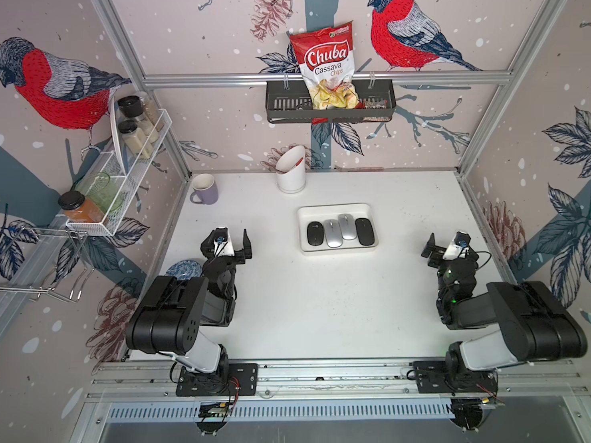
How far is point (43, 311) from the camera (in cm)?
62.4
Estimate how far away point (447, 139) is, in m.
1.193
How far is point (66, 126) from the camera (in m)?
0.693
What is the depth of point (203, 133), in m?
1.121
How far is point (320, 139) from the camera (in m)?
1.173
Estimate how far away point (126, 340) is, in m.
0.445
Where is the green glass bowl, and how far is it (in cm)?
(96, 186), 71.5 cm
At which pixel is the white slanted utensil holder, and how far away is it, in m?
(291, 169), 1.055 m
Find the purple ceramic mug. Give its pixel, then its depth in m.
(205, 189), 1.036 m
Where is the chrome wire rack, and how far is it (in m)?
(79, 297), 0.620 m
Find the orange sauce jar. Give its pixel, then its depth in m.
(76, 206), 0.596 m
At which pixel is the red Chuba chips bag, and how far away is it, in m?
(325, 59), 0.809 m
